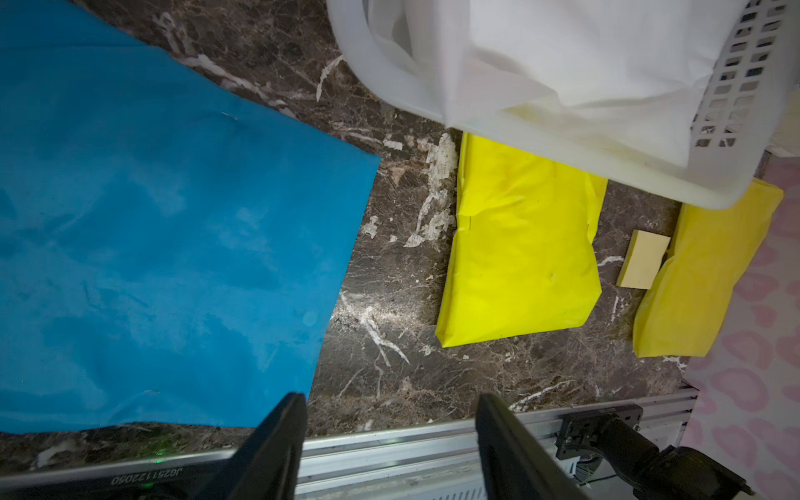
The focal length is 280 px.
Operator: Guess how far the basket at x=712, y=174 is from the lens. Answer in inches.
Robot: ~9.4 in
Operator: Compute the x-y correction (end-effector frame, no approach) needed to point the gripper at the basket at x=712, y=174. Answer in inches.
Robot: 10.8 in to the right, 1.3 in up
